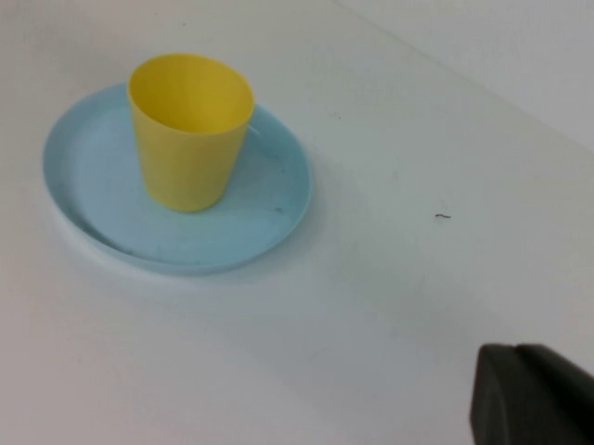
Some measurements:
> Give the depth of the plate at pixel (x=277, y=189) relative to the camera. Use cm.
It's about 44.4 centimetres away.
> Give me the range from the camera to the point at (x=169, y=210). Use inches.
I'd estimate 16.0 inches.
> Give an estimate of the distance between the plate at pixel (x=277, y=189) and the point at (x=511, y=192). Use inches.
It's about 8.6 inches.
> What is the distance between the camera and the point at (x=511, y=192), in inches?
Looks like 20.0 inches.
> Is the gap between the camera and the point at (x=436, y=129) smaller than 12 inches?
no
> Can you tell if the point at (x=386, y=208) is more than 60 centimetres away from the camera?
no
